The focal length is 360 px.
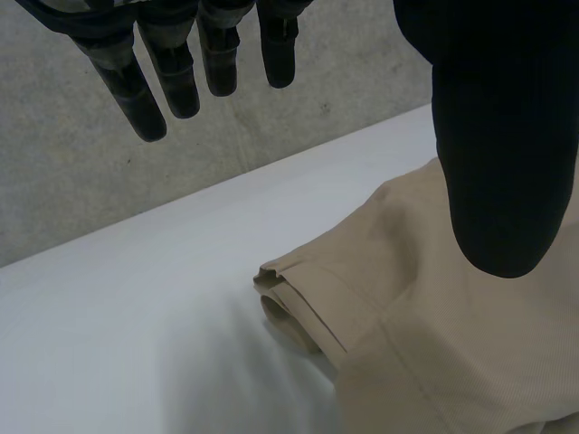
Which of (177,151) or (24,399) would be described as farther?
(177,151)

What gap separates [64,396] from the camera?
292mm

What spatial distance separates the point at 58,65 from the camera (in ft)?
1.896

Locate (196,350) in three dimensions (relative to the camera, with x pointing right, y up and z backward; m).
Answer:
(-0.079, -0.110, -0.298)

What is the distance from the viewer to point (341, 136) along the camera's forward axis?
0.819 meters

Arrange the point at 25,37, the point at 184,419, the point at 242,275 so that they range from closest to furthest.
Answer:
the point at 184,419 → the point at 242,275 → the point at 25,37

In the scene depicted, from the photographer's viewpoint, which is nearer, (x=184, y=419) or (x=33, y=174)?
(x=184, y=419)

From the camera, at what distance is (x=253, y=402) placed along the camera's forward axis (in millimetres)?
235

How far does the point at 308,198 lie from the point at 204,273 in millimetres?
196

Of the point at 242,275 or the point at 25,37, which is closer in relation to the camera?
the point at 242,275

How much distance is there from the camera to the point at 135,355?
31.3 cm

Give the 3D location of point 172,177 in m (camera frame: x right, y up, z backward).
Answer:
(-0.233, 0.084, -0.700)

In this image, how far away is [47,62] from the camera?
1.875ft

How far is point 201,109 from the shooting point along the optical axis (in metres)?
0.686

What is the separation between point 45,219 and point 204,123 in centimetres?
33.6

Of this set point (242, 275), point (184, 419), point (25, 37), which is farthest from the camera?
point (25, 37)

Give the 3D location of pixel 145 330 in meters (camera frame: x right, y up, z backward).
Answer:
(-0.141, -0.108, -0.343)

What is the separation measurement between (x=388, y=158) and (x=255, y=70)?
0.327 metres

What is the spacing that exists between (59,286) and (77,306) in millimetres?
98

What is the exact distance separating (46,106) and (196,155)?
0.849 ft

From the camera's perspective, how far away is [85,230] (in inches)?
26.11

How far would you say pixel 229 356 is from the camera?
11.04 inches

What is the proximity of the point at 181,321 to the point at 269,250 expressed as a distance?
0.128 m
